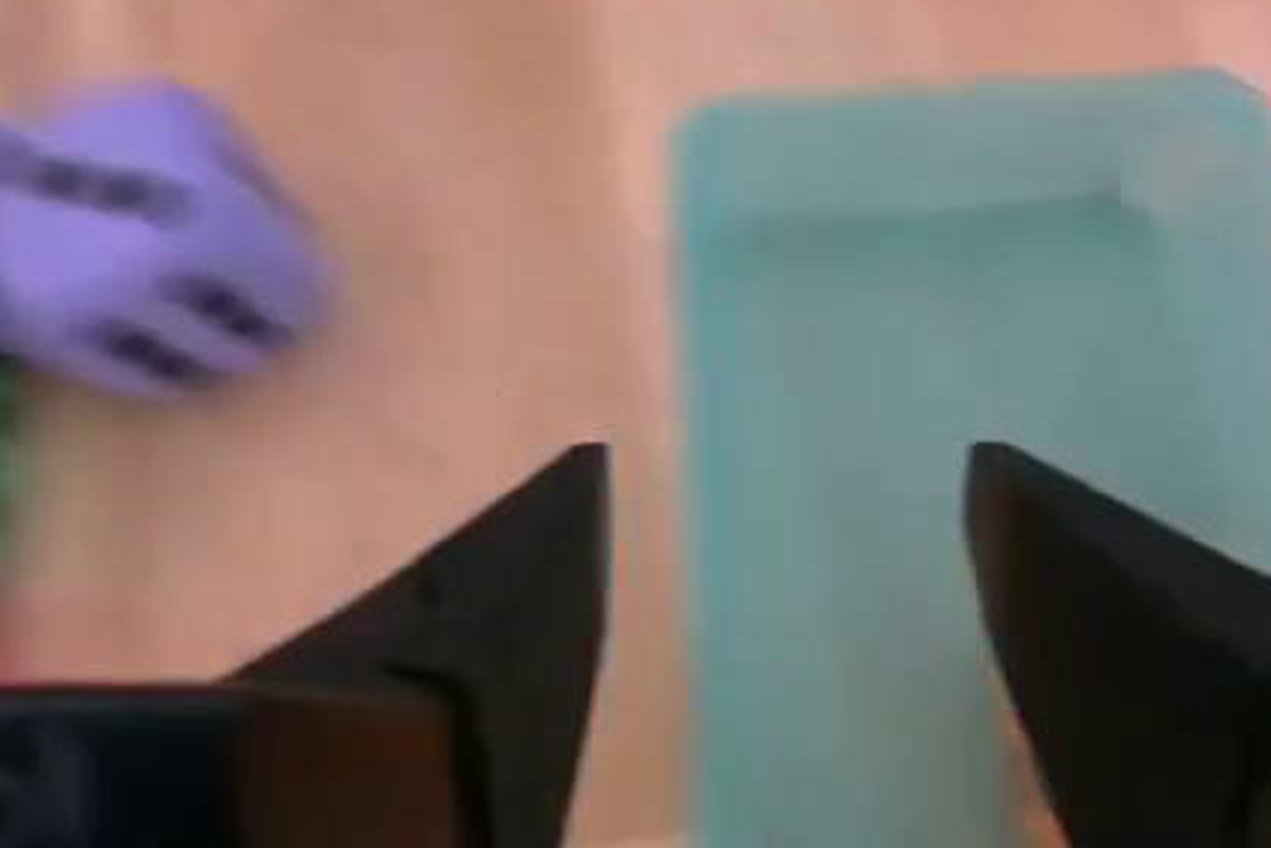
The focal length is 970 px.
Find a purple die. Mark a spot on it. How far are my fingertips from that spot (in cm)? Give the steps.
Where the fingertips would meet: at (785, 479), depth ≈ 10.9 cm
Purple die: at (157, 266), depth ≈ 29.0 cm
Forward = object depth - fingertip depth = 29.0 - 10.9 = 18.1 cm
Right of the fingertips ≈ -17.1 cm
Down from the fingertips ≈ -3.3 cm
Total distance = √(forward² + right² + down²) = √(18.1² + (-17.1)² + (-3.3)²) = 25.1 cm
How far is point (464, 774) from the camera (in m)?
0.06
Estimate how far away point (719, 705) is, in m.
0.30
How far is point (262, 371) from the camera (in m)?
0.36
